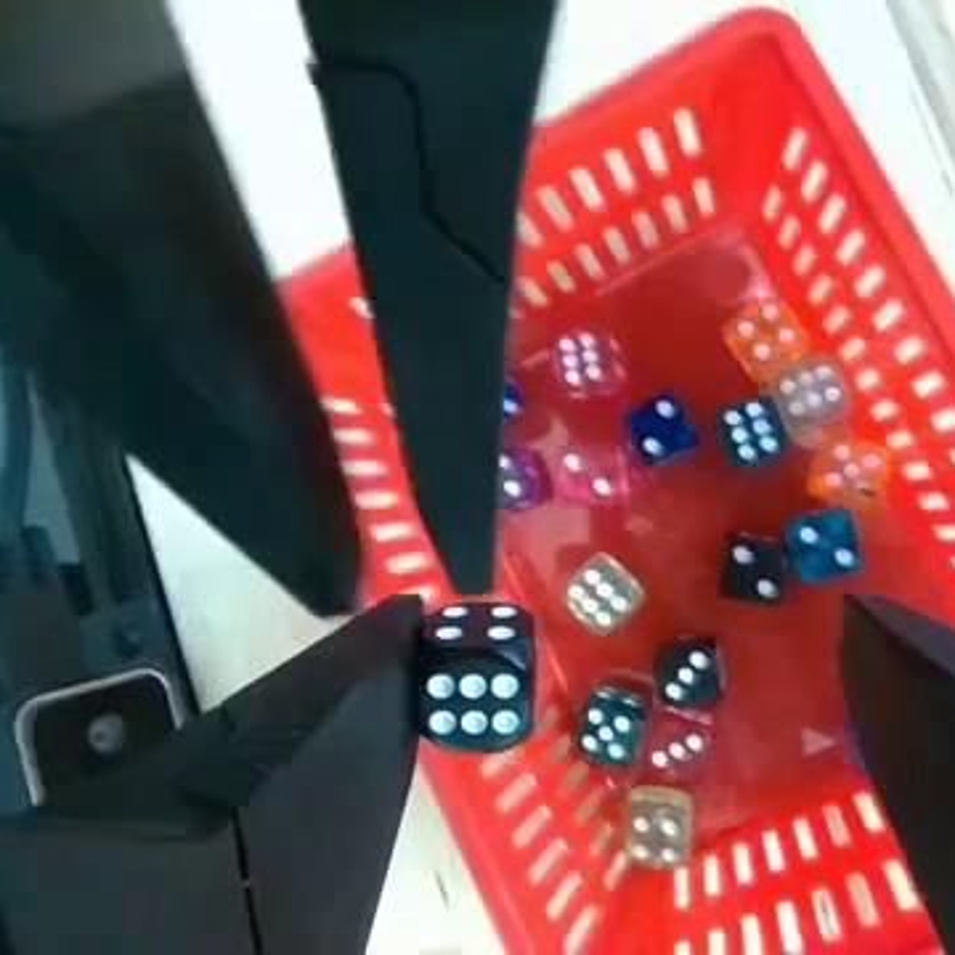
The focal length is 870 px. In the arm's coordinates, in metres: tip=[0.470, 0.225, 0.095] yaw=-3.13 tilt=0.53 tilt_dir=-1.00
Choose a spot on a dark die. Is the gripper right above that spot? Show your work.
Dark die: at (476, 672)
Spot straight below the gripper: (721, 592)
Gap right in the picture ≈ -0.017 m
Gap up in the picture ≈ -0.004 m
Picture right, in the arm's axes = (cos(yaw), sin(yaw)) = (cos(-3.13), sin(-3.13)) = (-1.000, -0.012)
Picture up, in the arm's axes = (-sin(yaw), cos(yaw)) = (0.012, -1.000)
Move = gap right * picture right + gap up * picture up = -0.017 * (-1.000, -0.012) + (-0.004) * (0.012, -1.000) = (0.017, 0.004) m
New position = tip + move = (0.470, 0.225) + (0.017, 0.004) = (0.487, 0.229) m
Length of the move = sqrt(0.017^2 + 0.004^2) = 0.017 m
Lined up (within 0.02 m)? 0.017 < 0.02, so yes
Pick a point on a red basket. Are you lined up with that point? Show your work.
Red basket: at (945, 423)
Spot straight below the gripper: (721, 592)
Gap right in the picture ≈ 0.042 m
Gap up in the picture ≈ 0.032 m
Picture right, in the arm's axes = (cos(yaw), sin(yaw)) = (cos(-3.13), sin(-3.13)) = (-1.000, -0.012)
Picture up, in the arm's axes = (-sin(yaw), cos(yaw)) = (0.012, -1.000)
Move = gap right * picture right + gap up * picture up = 0.042 * (-1.000, -0.012) + 0.032 * (0.012, -1.000) = (-0.042, -0.033) m
New position = tip + move = (0.470, 0.225) + (-0.042, -0.033) = (0.428, 0.192) m
Length of the move = sqrt((-0.042)^2 + (-0.033)^2) = 0.053 m
Lined up (within 0.02 m)? 0.053 >= 0.02, so no
